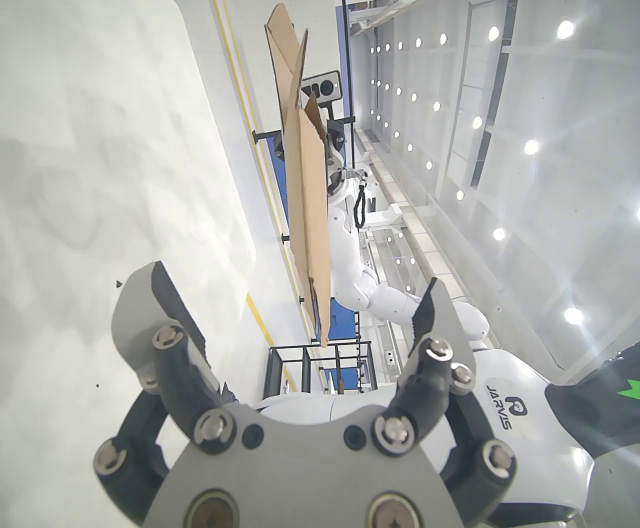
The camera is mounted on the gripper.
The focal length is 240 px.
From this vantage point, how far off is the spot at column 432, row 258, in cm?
582.2
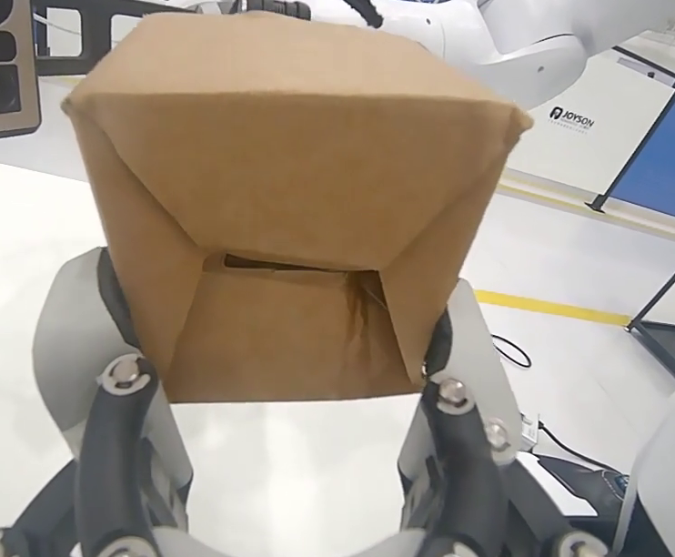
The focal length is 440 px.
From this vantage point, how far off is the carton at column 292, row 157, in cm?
7.6
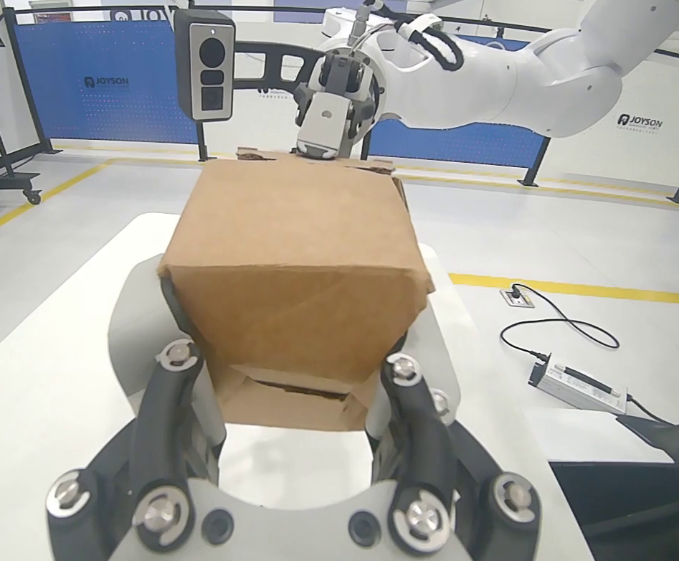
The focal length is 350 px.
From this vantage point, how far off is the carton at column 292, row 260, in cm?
8.9
